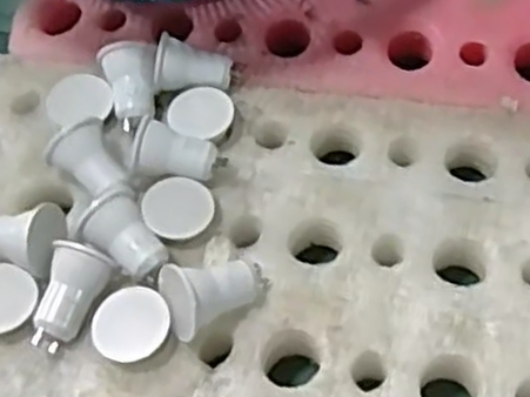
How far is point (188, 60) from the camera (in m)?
0.45
